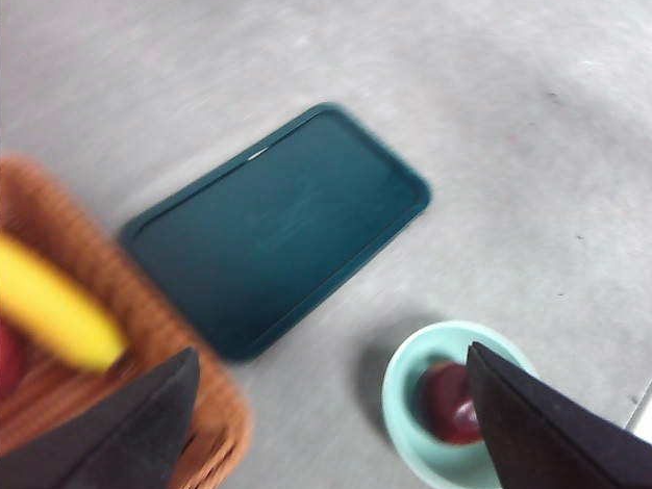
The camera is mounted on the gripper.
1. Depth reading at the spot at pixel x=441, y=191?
48.5 cm
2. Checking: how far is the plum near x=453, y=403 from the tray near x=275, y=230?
21.1 cm
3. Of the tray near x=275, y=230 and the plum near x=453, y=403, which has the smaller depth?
The plum
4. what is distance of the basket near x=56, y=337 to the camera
32.5 cm
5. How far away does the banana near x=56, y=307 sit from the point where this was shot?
32.9 cm
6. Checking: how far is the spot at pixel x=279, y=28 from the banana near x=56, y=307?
39.8 cm
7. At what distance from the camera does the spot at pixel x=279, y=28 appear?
56.0 cm
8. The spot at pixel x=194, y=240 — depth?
41.9 cm
